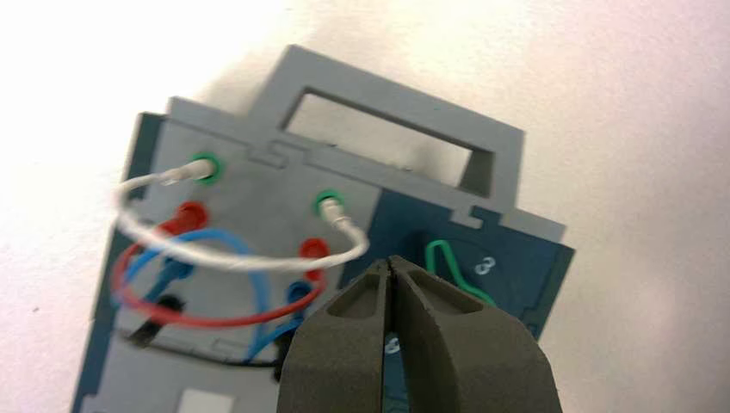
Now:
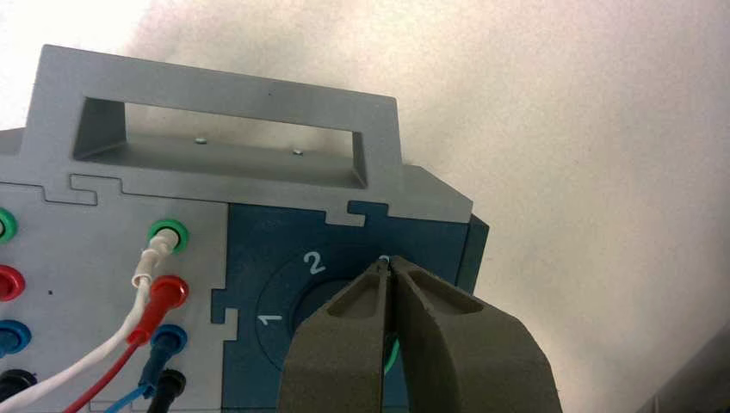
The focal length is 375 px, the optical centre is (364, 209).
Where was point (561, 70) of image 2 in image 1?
[624, 145]
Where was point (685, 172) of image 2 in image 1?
[720, 254]
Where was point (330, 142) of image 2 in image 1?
[426, 168]
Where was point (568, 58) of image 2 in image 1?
[630, 137]
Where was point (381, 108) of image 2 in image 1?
[513, 137]
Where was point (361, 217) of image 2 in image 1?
[480, 221]
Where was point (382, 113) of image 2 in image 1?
[513, 140]
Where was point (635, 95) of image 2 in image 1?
[683, 178]
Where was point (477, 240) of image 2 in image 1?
[563, 262]
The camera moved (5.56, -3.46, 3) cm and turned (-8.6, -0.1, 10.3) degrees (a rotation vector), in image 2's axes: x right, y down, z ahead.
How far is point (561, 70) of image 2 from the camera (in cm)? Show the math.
In image 1: (624, 145)
Lens distortion: small
With the camera's turn undone = (624, 145) rotated by (8.6, 0.1, -10.3) degrees = (616, 37)
Disparity in x = 616 − 561 = 55 px
Pixels from centre = 616 − 364 = 252 px
Depth = (focal length × move right − pixels from centre × move ahead) / disparity = (375 × 5.56 − 252 × 3) / 55 = (2085 − 756) / 55 = 1329 / 55 = 24.2 cm
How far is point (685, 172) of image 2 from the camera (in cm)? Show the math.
In image 1: (720, 254)
Lens distortion: small
With the camera's turn undone = (720, 254) rotated by (8.6, 0.1, -10.3) degrees = (721, 133)
Disparity in y = 133 − 172 = -39 px
Pixels from centre = 133 − 209 = -76 px
Depth = (focal length × move down − pixels from centre × move ahead) / disparity = (375 × (-3.46) − (-76) × 3) / (-39) = (-1297.5 − (-228)) / (-39) = -1069.5 / (-39) = 27.4 cm
